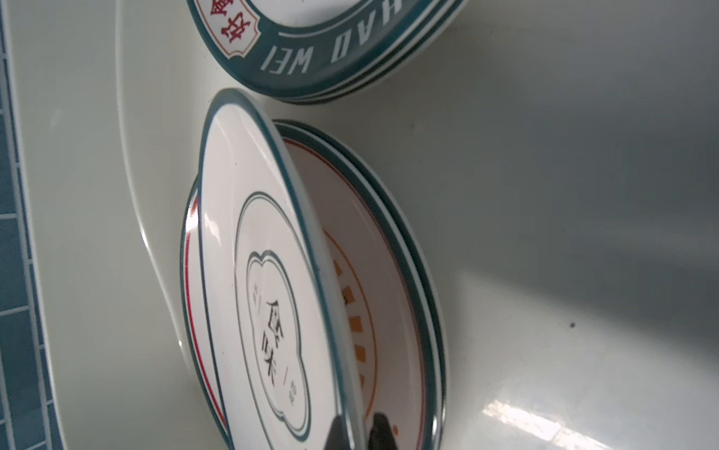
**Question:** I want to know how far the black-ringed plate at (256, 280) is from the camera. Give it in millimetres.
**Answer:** about 150 millimetres

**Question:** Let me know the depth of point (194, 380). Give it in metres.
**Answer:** about 0.254 metres

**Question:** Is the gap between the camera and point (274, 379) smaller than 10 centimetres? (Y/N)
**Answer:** N

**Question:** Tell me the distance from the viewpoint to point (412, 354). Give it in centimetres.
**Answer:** about 12.4 centimetres

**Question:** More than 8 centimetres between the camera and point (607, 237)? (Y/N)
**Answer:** Y

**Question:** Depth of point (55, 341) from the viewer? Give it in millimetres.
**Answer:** about 201 millimetres

